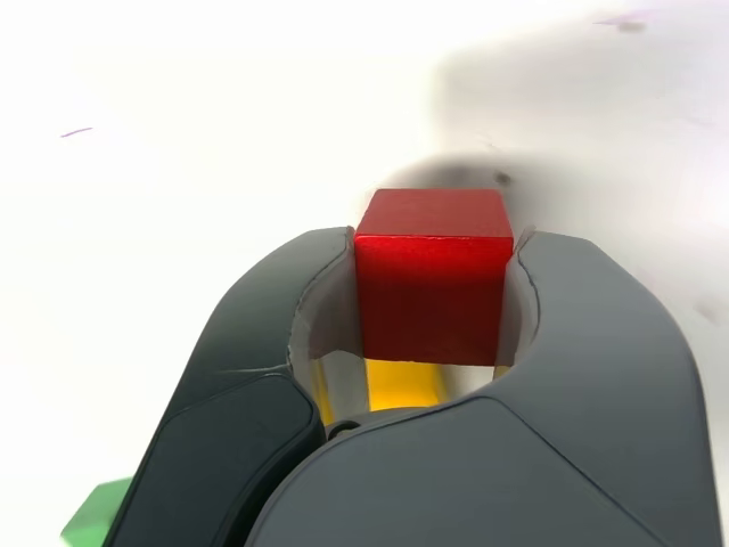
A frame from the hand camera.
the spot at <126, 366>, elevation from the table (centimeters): 0.0
